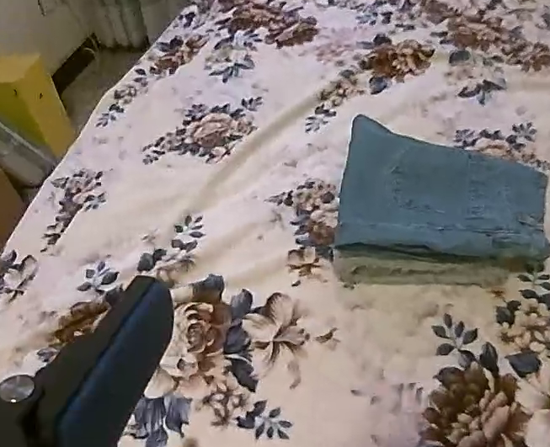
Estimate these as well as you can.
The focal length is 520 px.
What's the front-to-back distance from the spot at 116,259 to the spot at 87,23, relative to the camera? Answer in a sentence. Depth-wise, the spot at 87,23 exceeds the spot at 116,259 by 123.7 cm.
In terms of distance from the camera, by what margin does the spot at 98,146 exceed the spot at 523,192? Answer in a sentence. The additional distance from the camera to the spot at 98,146, beyond the spot at 523,192, is 33.5 cm.
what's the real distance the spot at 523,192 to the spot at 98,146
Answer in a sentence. The vector from the spot at 523,192 to the spot at 98,146 has a length of 82.5 cm.
